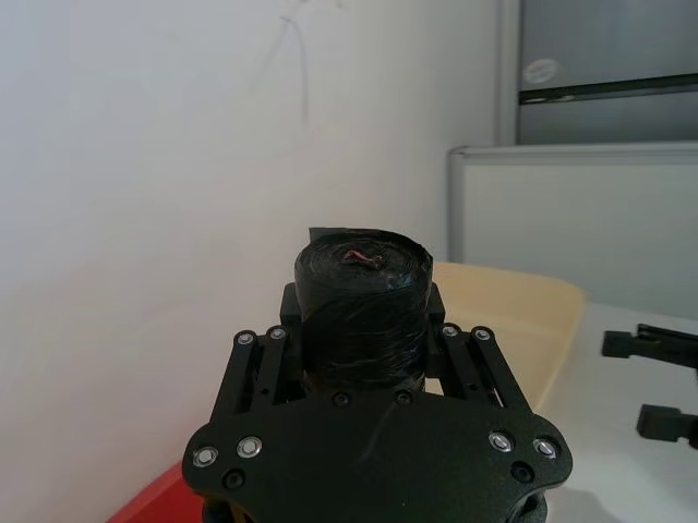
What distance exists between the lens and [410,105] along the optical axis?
718mm

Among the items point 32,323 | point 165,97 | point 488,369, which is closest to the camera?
point 488,369

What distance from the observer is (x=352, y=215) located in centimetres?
62.6

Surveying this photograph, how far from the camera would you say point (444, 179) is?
0.91 metres

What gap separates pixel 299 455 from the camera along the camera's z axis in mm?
97

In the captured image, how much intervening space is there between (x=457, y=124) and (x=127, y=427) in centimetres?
83.2

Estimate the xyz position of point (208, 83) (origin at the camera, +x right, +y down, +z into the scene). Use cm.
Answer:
(-12.7, -16.4, 38.9)

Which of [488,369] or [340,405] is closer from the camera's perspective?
[340,405]

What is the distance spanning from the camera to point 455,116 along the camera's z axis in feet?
2.97

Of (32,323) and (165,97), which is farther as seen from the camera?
(165,97)

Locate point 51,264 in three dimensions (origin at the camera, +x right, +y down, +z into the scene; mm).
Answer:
(-213, 1, 306)

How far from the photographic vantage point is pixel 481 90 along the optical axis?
3.314 feet

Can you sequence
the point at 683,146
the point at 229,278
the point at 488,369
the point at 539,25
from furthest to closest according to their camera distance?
the point at 539,25
the point at 683,146
the point at 229,278
the point at 488,369

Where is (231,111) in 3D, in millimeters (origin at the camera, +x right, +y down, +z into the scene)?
(-114, -148, 418)

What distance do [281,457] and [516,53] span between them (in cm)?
119.6

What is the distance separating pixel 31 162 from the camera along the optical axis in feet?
0.94

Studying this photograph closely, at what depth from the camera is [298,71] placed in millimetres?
482

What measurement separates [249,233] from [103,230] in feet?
0.53

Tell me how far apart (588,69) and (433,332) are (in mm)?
1110

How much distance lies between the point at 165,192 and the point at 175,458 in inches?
10.00

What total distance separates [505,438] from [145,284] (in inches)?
13.62

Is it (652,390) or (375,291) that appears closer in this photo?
(375,291)

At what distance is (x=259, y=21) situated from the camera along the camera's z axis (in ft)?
1.37
